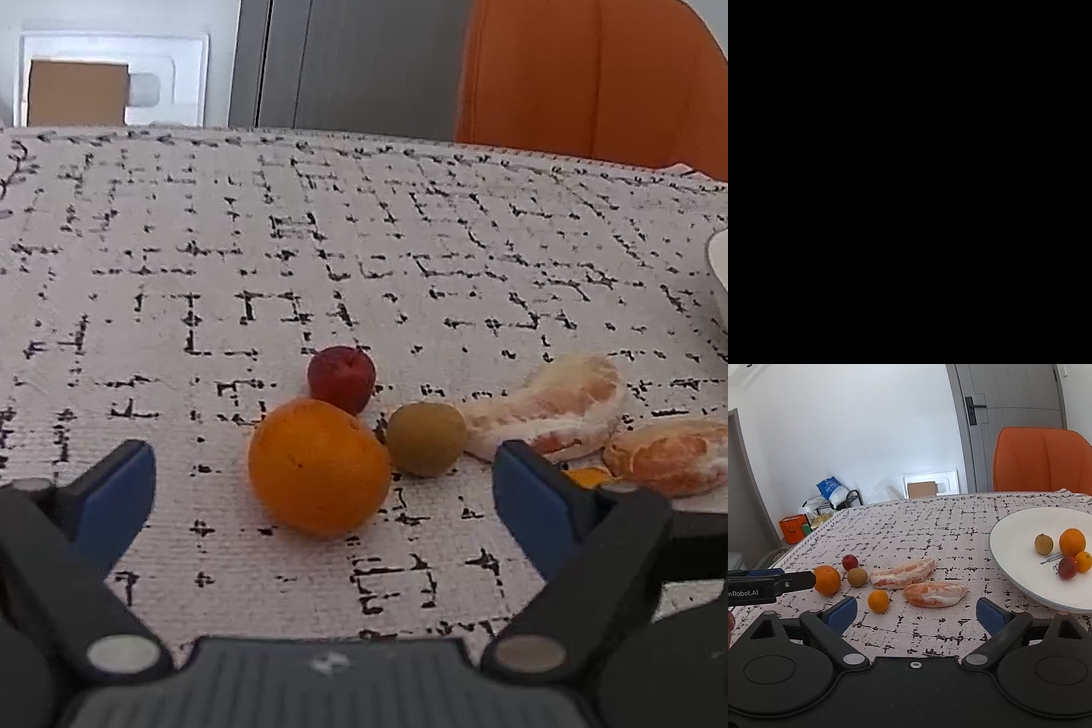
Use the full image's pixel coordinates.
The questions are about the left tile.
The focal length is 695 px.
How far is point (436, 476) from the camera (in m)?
0.230
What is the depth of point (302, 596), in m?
0.182
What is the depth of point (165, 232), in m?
0.339
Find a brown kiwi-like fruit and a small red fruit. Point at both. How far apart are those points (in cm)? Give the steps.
Brown kiwi-like fruit: pixel (425, 440), depth: about 22.3 cm
Small red fruit: pixel (342, 378), depth: about 23.4 cm
Offset in the image plane: about 3.3 cm
Depth offset = 23.4 - 22.3 = 1.1 cm
Total distance = sqrt(offset in the image plane^2 + depth offset^2) = sqrt(3.3^2 + 1.1^2) = 3.5 cm
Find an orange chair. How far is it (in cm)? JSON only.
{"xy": [600, 76], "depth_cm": 81.8}
